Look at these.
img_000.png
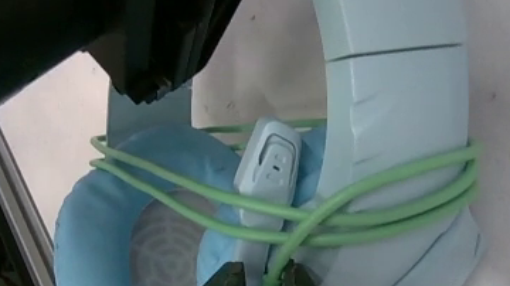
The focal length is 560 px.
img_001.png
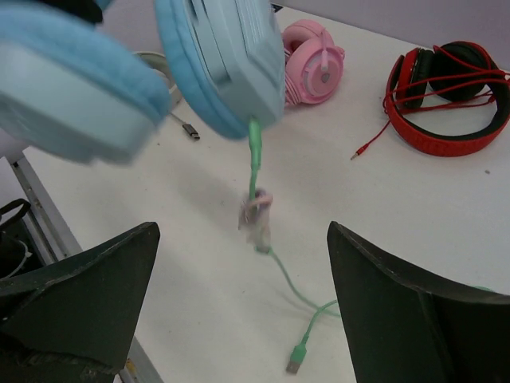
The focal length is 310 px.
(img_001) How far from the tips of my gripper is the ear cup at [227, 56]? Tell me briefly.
The Euclidean distance from the gripper fingertips to the ear cup at [227, 56] is 0.093 meters.
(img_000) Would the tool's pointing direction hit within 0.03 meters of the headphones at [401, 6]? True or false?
false
